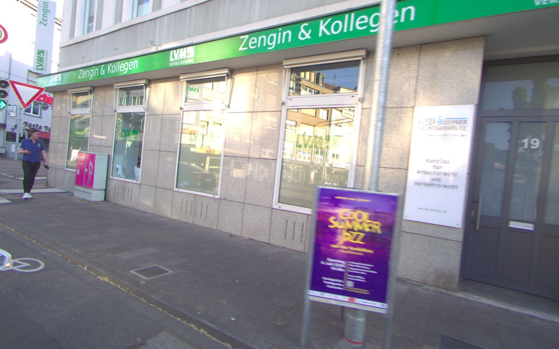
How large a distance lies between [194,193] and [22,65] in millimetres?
37780

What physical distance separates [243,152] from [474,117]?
383 centimetres

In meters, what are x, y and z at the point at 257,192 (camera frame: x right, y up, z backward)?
(-0.45, -0.19, -5.51)

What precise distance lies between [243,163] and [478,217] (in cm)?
404

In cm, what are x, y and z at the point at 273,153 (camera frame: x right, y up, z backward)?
(-13, 51, -534)

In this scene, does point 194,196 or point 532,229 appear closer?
point 532,229

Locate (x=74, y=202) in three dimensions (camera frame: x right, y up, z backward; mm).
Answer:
(-5595, -538, -7790)

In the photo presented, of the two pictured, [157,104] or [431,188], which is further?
[157,104]

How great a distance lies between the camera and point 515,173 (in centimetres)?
407

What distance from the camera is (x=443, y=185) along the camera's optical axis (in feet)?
12.8

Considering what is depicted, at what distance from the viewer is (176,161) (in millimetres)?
6758

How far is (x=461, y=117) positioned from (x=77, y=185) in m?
9.64

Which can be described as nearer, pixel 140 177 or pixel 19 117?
pixel 140 177

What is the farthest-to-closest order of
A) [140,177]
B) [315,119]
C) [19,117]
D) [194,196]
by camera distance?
[19,117] > [315,119] > [140,177] > [194,196]

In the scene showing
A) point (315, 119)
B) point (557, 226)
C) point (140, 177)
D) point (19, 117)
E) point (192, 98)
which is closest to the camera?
point (557, 226)

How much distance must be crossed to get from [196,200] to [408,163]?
4.33 meters

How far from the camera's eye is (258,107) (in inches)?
219

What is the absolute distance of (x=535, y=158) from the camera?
156 inches

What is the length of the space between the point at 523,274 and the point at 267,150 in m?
4.30

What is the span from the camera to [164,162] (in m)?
6.98

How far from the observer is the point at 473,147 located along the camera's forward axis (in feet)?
12.2

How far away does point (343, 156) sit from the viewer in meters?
4.64

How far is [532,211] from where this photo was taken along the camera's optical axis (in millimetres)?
3980
